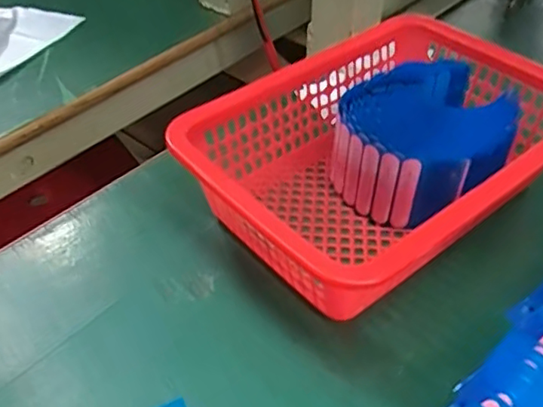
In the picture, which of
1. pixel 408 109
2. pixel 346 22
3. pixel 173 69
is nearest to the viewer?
pixel 408 109

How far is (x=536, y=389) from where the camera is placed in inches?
9.68

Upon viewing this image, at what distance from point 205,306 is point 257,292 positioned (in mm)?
30

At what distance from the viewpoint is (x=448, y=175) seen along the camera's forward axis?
333mm

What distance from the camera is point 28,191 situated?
0.475 meters

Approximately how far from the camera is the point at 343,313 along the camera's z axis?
0.309 m

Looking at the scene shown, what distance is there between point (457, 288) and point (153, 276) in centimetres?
16.8

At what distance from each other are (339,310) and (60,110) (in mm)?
276

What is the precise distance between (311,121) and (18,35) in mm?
318

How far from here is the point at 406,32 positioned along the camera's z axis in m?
0.421

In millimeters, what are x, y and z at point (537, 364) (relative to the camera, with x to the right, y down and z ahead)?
(112, 68, 255)

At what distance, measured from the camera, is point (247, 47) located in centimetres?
61.2

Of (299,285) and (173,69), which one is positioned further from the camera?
(173,69)

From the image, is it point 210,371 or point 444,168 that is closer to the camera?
point 210,371

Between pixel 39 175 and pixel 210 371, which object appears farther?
pixel 39 175

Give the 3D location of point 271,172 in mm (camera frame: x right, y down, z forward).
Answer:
(0, -21, 394)

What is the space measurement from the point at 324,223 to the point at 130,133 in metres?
0.245

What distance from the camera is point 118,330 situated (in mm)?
310

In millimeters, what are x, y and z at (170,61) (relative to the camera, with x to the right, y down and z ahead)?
(-91, -127, 526)

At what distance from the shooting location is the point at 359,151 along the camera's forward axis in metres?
0.345

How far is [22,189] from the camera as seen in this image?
0.470 metres

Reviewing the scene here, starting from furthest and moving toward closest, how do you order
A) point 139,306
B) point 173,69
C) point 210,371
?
1. point 173,69
2. point 139,306
3. point 210,371

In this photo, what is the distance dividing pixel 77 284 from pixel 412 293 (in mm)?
186
